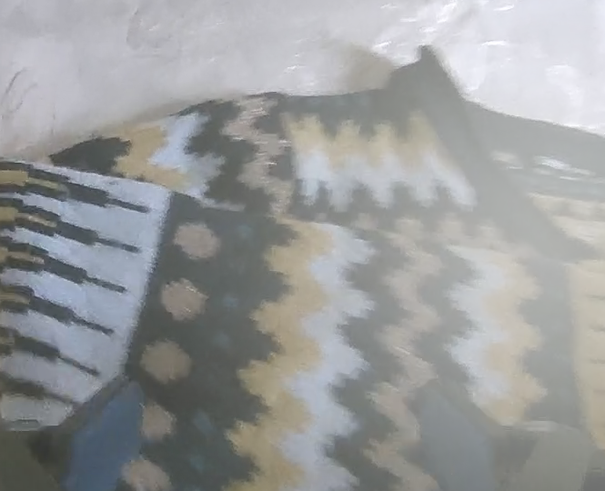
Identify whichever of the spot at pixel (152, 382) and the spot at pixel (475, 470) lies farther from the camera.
The spot at pixel (152, 382)

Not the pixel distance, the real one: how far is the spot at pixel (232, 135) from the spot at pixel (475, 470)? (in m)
0.16 m

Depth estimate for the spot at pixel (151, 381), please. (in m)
0.19 m

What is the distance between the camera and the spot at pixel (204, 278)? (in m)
0.20 m

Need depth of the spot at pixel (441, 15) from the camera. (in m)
0.33 m

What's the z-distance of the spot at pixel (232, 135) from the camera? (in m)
0.24 m

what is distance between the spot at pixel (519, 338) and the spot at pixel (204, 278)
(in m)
0.11 m

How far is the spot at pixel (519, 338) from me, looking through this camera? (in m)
0.22 m

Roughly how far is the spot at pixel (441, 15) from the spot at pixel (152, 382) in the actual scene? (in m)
0.24 m

